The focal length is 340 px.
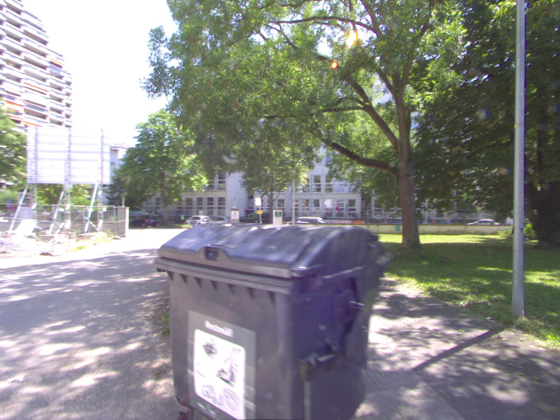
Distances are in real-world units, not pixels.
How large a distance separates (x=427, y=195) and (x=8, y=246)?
59.6 ft

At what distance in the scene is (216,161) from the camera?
37.9 feet

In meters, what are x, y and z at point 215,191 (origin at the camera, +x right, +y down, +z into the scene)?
(-9.74, -2.63, 51.17)

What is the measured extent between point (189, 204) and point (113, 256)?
128 ft

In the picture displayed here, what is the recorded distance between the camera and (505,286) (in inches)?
254

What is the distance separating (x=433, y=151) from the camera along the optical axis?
15.0m

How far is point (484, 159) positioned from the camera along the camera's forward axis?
13.9m

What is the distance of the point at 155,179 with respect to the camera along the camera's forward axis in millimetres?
44888

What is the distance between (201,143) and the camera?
1104 cm

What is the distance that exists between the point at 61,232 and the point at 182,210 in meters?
32.8

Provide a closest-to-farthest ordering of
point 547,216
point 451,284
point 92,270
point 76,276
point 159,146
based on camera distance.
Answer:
1. point 451,284
2. point 76,276
3. point 92,270
4. point 547,216
5. point 159,146

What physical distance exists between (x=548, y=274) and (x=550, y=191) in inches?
331

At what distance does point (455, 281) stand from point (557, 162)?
865cm

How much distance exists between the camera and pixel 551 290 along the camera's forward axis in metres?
6.11

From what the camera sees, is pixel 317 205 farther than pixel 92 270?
Yes

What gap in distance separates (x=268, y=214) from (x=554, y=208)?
38.0m

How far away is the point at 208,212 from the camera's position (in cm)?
5204

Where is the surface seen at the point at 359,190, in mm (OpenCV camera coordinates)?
(12712, -3048, 55738)

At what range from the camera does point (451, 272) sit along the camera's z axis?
8.07 m

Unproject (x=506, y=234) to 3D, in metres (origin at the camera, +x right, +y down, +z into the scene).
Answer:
(14.69, 1.53, 23.12)

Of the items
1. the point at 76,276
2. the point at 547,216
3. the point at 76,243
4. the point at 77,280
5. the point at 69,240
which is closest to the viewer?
the point at 77,280

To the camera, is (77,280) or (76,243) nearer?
(77,280)
